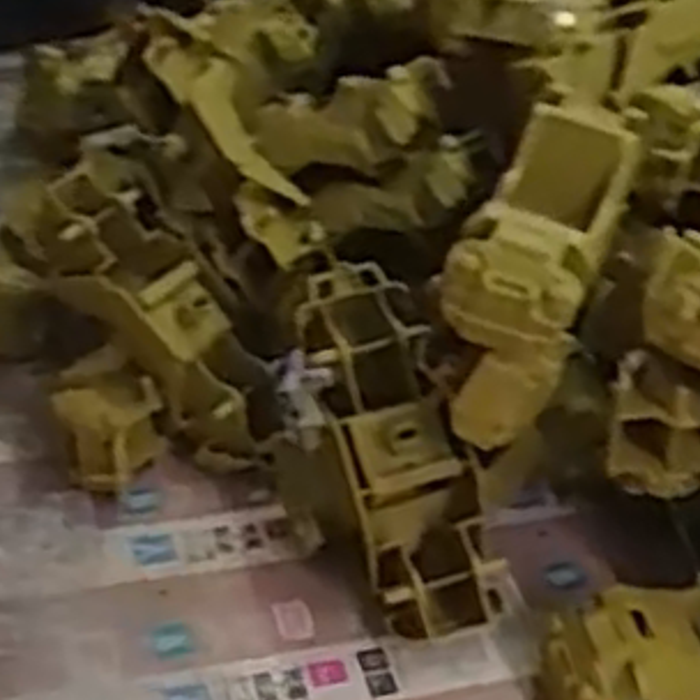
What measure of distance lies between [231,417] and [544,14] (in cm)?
27.9

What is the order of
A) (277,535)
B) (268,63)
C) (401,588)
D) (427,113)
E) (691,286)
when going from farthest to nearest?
(268,63)
(427,113)
(277,535)
(401,588)
(691,286)

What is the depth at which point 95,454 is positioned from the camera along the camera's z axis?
685 mm

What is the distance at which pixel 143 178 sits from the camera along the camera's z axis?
2.526ft

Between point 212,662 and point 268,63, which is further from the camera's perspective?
point 268,63

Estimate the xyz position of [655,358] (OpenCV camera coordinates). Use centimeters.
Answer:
(12.7, 0.3, 57.5)

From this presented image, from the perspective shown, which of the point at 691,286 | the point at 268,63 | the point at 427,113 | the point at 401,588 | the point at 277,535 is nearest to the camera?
the point at 691,286

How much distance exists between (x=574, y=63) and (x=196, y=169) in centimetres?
20.4

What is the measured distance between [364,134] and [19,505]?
0.868 ft

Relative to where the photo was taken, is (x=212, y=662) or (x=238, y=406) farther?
(x=238, y=406)

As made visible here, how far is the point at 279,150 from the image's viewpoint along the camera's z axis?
0.765 m

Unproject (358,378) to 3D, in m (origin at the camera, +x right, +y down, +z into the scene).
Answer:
(0.004, 0.014, 0.667)

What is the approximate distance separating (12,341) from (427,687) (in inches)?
12.76

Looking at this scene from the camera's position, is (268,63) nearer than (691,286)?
No

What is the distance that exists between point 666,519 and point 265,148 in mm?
292

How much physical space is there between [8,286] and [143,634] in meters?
0.235

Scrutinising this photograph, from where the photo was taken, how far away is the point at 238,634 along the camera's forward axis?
2.105ft

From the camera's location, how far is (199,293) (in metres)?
0.722

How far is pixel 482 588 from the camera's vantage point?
62.2cm

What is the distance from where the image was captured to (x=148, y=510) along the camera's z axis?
70.8 centimetres

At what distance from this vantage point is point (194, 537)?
2.269 feet

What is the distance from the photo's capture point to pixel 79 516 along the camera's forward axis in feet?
2.313

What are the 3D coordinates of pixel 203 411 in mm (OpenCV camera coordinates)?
(-74, 31, 709)
